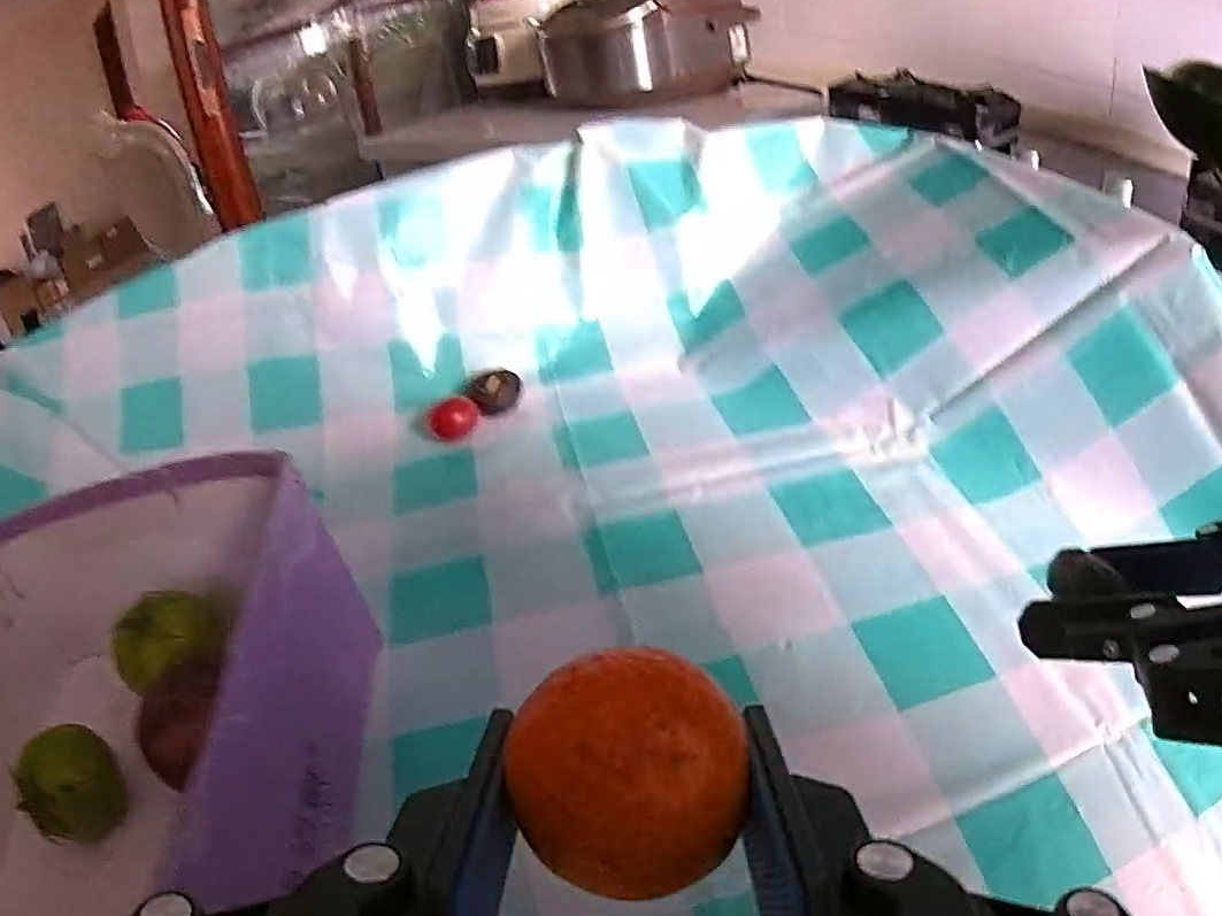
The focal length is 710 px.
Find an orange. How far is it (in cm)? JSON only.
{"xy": [624, 752], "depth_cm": 9.3}
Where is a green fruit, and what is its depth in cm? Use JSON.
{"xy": [69, 783], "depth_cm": 24.5}
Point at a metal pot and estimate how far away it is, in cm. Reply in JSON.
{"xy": [637, 40], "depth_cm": 82.9}
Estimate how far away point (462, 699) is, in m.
0.329
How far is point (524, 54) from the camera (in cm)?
102.8
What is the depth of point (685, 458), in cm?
44.7
